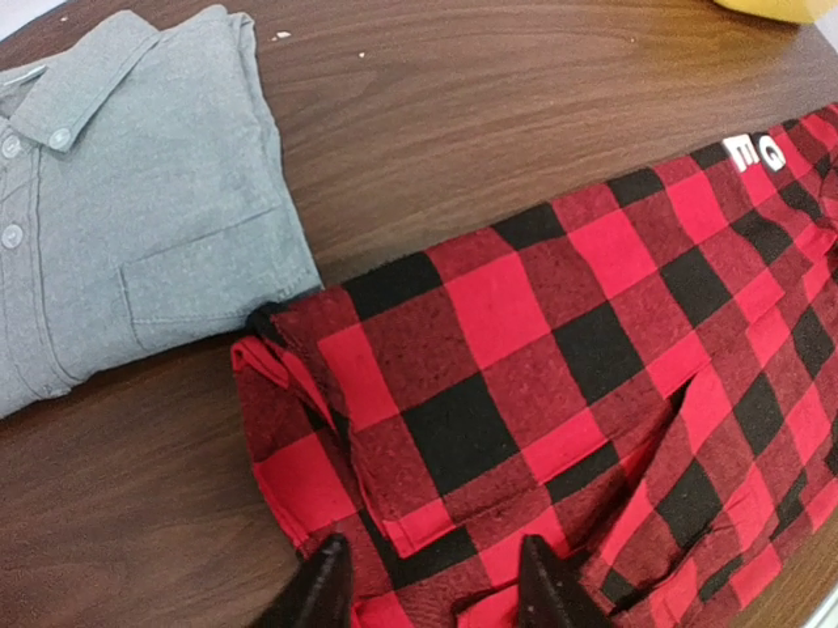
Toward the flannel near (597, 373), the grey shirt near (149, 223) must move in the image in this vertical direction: down.
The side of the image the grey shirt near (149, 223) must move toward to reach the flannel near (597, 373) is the right.
